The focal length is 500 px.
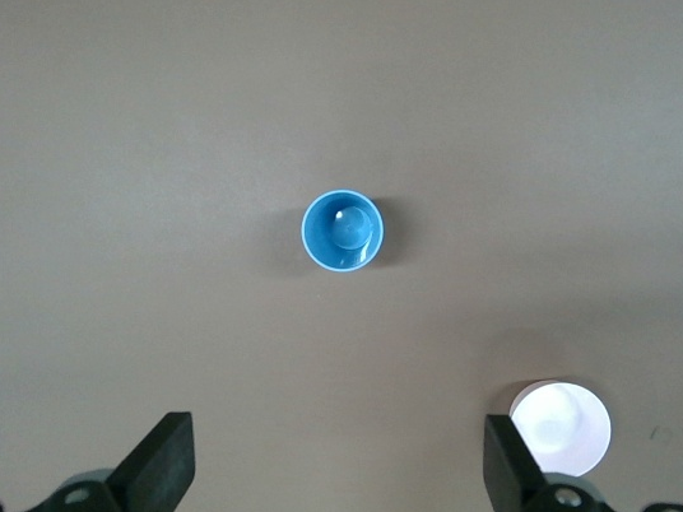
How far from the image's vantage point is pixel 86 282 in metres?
0.65

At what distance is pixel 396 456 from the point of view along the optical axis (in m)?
0.63

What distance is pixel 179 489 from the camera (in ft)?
0.48

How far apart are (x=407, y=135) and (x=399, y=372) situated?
29.4 centimetres

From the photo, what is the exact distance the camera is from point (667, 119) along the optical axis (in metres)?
0.56

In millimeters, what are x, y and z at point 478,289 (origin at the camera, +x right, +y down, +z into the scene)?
(170, 42, 602)

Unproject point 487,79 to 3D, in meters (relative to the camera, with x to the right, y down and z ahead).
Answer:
(0.174, -0.211, 0.579)

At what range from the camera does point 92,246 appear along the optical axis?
2.101 feet

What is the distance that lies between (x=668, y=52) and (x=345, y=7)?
0.39m

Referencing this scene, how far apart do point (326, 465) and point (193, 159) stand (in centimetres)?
42.4

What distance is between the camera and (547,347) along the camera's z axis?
0.60 meters

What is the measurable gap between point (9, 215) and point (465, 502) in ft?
2.26

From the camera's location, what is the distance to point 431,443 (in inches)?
24.61

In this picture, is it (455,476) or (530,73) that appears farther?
(455,476)

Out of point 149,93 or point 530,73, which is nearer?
point 530,73

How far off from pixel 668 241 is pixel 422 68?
0.36 m

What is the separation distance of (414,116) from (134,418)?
0.53 meters

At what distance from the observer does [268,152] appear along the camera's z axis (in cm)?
61.0

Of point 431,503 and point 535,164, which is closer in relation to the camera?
point 535,164

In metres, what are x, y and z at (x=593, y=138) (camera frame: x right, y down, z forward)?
(0.302, -0.142, 0.573)

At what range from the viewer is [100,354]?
0.65 metres
